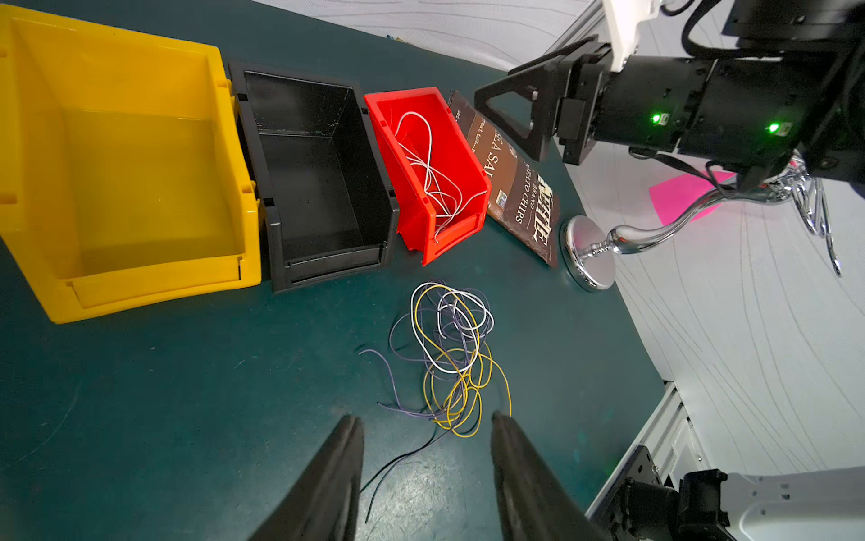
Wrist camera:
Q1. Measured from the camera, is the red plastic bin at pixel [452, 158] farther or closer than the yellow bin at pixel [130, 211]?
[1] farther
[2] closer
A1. 1

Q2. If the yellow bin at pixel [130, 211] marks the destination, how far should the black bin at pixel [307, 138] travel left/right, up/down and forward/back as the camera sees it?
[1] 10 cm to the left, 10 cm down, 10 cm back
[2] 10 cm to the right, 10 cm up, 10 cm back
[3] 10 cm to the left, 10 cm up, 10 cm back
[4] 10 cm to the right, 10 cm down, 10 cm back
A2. 1

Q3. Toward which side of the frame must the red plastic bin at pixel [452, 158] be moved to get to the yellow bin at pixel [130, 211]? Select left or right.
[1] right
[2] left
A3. 2

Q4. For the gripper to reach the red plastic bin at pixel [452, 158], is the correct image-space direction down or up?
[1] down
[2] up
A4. 2

